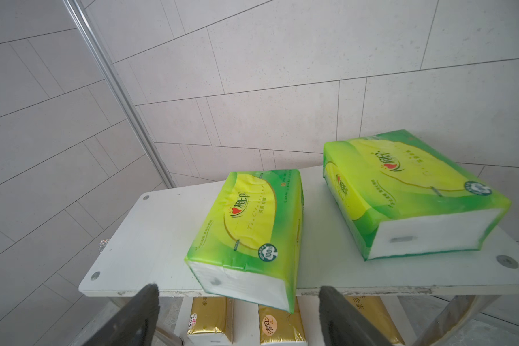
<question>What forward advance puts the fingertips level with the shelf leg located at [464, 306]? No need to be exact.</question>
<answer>about 7 cm</answer>
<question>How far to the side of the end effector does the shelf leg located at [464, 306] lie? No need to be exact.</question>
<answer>right: 25 cm</answer>
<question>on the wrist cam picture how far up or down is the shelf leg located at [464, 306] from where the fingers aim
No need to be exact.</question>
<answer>down: 12 cm</answer>
